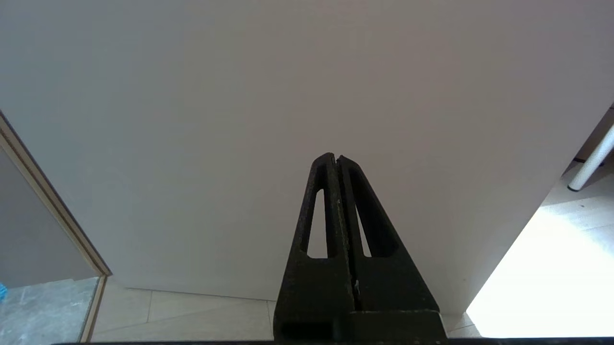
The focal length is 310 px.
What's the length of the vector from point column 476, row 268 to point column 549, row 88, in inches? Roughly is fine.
about 17 in

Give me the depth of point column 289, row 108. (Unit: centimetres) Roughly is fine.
about 47 cm

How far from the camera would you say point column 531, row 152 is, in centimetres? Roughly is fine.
about 48 cm

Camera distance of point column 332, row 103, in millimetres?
about 461 mm

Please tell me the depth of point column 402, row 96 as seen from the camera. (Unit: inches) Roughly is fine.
about 18 in

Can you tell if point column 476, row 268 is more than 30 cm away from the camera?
yes

